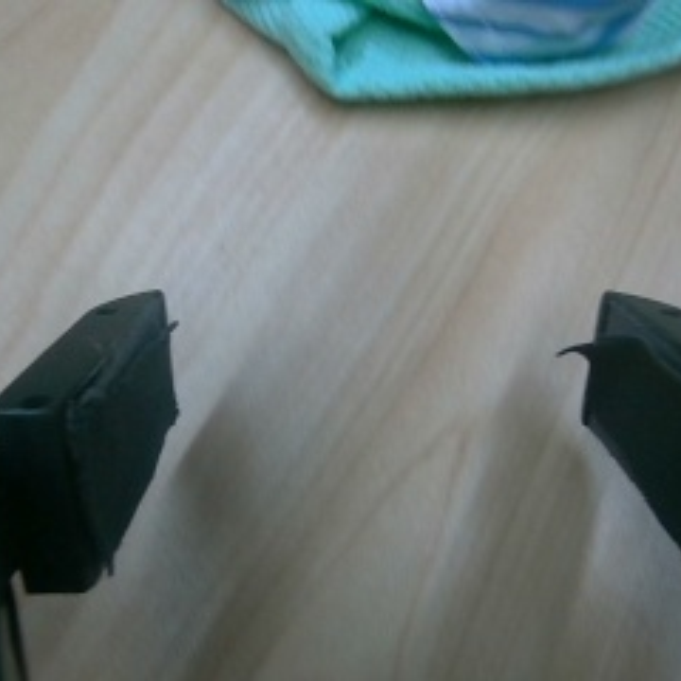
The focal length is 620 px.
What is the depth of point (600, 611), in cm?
10.2
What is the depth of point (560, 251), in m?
0.126
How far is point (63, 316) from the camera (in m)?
0.122
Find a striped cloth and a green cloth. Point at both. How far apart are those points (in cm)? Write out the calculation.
Striped cloth: pixel (557, 35), depth ≈ 13.7 cm
Green cloth: pixel (373, 49), depth ≈ 14.1 cm
Difference in the image plane ≈ 4.1 cm
Depth difference = 14.1 − 13.7 = 0.4 cm
Total distance = √(difference in the image plane² + depth difference²) = √(4.1² + 0.4²) = 4.1 cm
